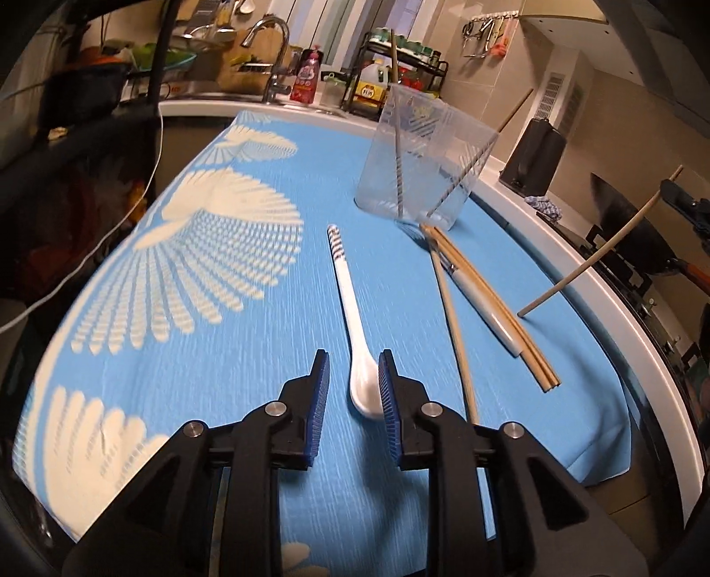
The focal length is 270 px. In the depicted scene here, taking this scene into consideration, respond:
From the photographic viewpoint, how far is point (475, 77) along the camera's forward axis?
781 millimetres

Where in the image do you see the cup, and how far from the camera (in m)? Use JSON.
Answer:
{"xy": [422, 156], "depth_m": 0.283}

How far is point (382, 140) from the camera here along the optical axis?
0.27 meters

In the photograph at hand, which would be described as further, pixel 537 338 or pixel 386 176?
pixel 386 176

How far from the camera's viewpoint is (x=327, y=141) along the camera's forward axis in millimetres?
543

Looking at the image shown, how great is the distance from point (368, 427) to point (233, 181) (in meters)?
0.28

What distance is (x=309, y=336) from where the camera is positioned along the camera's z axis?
0.16 meters

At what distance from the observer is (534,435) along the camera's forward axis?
0.448 feet

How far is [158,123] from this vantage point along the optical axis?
0.48m

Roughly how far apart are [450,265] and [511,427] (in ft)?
0.69

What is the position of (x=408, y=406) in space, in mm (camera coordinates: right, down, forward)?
(17, 38, 81)

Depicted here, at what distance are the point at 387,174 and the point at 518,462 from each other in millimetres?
302

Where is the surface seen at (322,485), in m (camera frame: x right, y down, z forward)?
(-0.014, 0.083, 0.093)

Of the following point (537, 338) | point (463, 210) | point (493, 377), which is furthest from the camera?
point (463, 210)

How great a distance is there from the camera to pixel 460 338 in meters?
0.18

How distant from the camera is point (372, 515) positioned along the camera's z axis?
87 mm

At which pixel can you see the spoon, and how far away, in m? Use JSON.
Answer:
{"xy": [351, 320], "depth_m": 0.170}

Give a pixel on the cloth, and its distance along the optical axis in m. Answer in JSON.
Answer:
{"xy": [222, 355], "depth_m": 0.126}

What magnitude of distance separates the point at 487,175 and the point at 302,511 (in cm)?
87.8

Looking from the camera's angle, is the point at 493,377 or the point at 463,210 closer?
the point at 493,377
